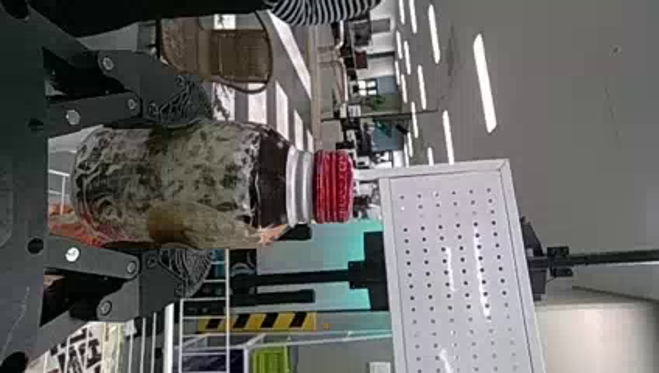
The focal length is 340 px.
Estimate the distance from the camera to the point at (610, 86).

Roughly 2.06 m from the viewpoint.

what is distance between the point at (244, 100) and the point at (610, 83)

They're about 2.90 m apart.

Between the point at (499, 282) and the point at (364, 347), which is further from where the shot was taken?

The point at (364, 347) lies farther out.

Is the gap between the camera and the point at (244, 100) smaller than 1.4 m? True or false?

False.

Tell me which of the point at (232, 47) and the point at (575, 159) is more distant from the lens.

Probably the point at (575, 159).

